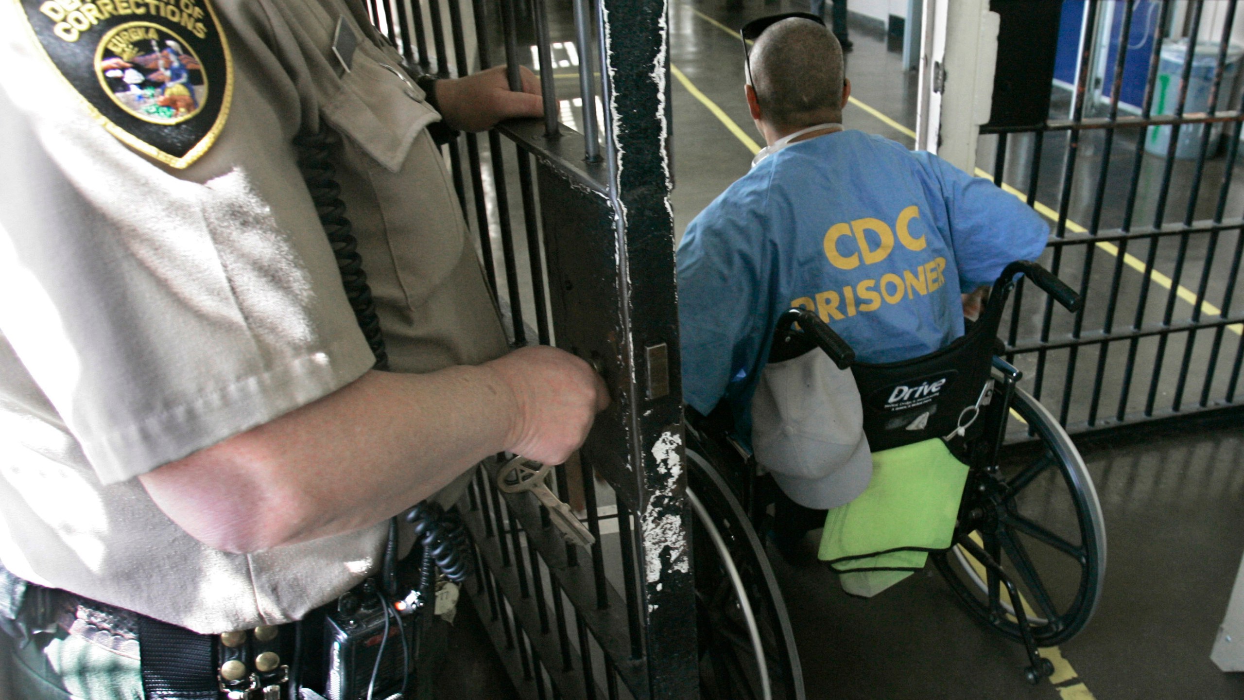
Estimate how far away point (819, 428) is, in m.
1.58
